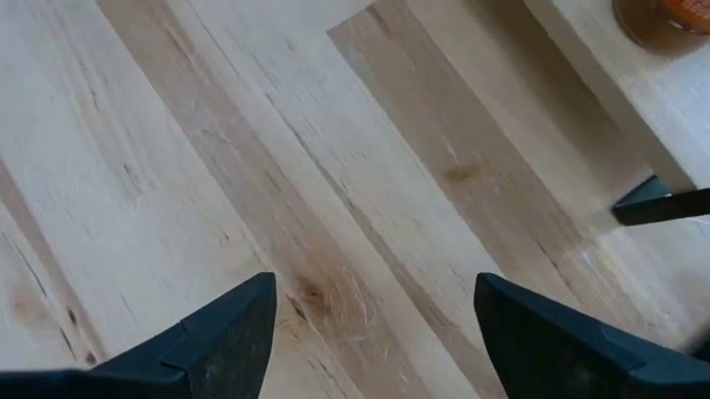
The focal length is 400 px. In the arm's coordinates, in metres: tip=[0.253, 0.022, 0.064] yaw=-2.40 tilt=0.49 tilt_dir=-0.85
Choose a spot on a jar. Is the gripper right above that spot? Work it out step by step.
Jar: pixel (670, 25)
Going straight down, the gripper lands at: (362, 282)
Gap right in the image: about 0.110 m
Gap up in the image: about 0.093 m
Image right, in the arm's axes = (cos(yaw), sin(yaw)) = (cos(-2.40), sin(-2.40)) = (-0.737, -0.675)
Image up, in the arm's axes = (-sin(yaw), cos(yaw)) = (0.675, -0.737)
Move = gap right * image right + gap up * image up = 0.110 * (-0.737, -0.675) + 0.093 * (0.675, -0.737) = (-0.018, -0.143) m
Goal = tip + move = (0.253, 0.022) + (-0.018, -0.143) = (0.235, -0.121) m
Length of the move = sqrt((-0.018)^2 + (-0.143)^2) = 0.144 m
Lined up (within 0.02 m)? 0.144 >= 0.02, so no
